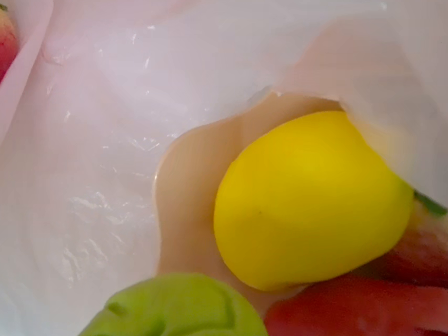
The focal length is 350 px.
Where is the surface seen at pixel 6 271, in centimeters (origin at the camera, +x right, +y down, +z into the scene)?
(-15.1, 6.7, 22.0)

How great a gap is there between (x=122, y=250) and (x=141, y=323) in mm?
139

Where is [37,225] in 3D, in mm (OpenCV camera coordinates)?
(-127, 37, 221)

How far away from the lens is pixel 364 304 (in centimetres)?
14.3

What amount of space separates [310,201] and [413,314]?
0.050 meters

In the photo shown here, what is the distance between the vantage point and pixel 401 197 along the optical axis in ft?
0.469

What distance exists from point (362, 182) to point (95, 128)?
0.538 ft

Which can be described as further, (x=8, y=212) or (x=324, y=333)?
(x=8, y=212)

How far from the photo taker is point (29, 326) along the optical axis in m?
0.212

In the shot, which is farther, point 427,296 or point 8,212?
point 8,212

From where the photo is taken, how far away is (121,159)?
223 millimetres

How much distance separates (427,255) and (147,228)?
0.139 m

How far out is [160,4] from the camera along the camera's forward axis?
0.235 meters

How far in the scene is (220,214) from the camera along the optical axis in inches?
6.14

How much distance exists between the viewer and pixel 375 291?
0.150 metres

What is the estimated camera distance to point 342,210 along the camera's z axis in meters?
0.136

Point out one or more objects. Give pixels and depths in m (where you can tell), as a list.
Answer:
- yellow lemon (308, 200): 0.136 m
- plate (186, 173)
